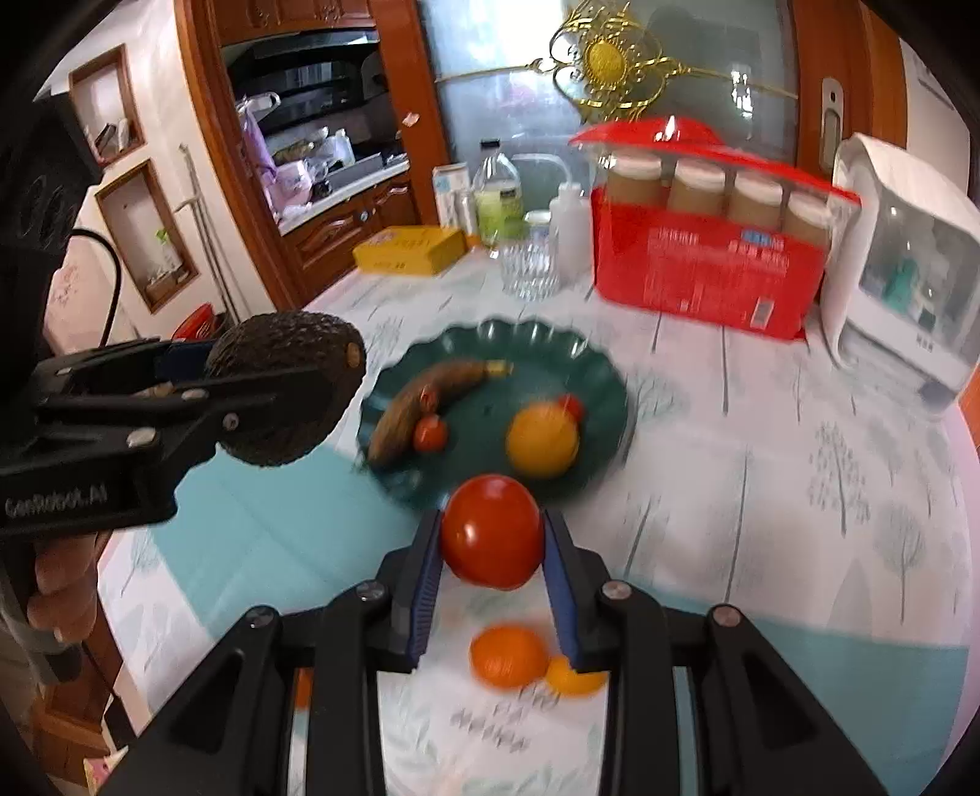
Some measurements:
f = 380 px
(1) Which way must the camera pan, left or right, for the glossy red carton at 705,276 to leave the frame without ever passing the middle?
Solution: Left.
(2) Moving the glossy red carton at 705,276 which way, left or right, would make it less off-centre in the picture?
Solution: Left.
